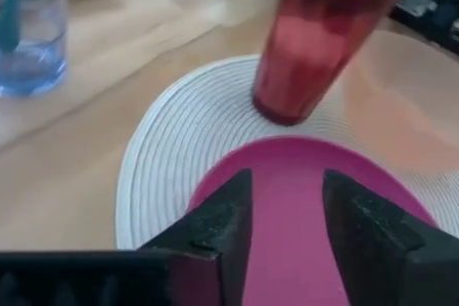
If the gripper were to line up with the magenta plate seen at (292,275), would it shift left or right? right
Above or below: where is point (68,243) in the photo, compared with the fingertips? below
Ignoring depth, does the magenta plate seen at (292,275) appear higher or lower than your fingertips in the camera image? lower
